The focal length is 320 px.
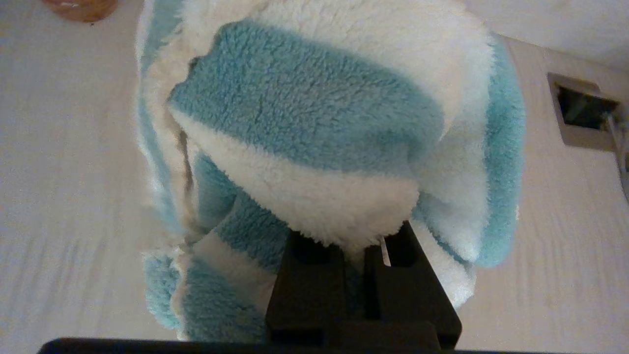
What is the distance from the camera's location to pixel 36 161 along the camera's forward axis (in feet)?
0.843

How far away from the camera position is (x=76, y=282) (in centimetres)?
24.6

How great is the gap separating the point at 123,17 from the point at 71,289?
0.252 m

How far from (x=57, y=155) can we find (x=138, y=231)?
91 mm

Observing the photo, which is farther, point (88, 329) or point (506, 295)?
point (506, 295)

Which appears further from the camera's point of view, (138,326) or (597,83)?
(597,83)

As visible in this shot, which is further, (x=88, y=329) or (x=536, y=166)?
(x=536, y=166)

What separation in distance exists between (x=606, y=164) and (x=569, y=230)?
169 mm

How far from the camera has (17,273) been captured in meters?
0.236

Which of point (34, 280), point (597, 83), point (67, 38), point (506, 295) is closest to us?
point (34, 280)

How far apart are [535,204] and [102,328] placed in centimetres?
52.8

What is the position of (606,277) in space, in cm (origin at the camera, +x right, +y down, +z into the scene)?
(43.1, 14.4, 47.1)

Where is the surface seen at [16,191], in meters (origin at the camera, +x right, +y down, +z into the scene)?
(-0.233, 0.009, 0.248)

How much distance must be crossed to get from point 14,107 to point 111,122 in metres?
0.070

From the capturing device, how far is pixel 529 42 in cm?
54.1

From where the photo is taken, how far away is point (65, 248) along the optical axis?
0.249 metres

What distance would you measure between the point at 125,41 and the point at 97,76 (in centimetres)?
4.5

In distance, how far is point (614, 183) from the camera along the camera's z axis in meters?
0.529

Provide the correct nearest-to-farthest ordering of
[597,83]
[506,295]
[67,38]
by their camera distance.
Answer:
[67,38] → [506,295] → [597,83]

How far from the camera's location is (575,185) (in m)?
0.496

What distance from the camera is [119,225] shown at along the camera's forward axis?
266 millimetres

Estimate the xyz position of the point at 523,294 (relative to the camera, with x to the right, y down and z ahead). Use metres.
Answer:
(0.265, 0.146, 0.406)

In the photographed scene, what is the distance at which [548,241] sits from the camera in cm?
44.7
